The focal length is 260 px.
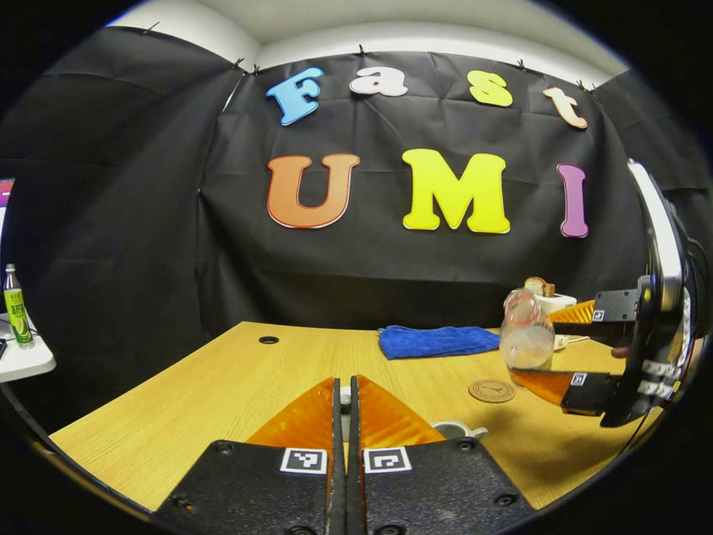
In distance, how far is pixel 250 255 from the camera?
79.5cm

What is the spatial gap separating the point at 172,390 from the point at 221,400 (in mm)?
96

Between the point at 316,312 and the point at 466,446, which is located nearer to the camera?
the point at 466,446

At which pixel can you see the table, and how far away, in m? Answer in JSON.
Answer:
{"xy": [221, 397], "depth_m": 0.318}

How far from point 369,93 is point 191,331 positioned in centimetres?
121.6

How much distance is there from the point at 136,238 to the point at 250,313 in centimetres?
49.4

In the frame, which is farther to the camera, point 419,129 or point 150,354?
point 419,129

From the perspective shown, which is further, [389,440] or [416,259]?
[416,259]

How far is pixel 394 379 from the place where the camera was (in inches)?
17.66

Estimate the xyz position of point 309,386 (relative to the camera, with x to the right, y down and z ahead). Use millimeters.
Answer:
(-82, 242, 406)

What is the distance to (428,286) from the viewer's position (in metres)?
0.740

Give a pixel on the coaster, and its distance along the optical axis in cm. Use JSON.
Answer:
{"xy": [492, 391], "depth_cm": 37.3}

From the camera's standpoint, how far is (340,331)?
2.449 feet

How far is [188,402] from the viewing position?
27.7cm

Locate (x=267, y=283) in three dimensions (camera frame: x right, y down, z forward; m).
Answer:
(-0.293, 0.058, 0.800)

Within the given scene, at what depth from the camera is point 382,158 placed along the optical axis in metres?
0.785

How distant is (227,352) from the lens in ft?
1.641

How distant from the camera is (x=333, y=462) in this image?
0.066m

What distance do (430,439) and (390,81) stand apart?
1173 millimetres
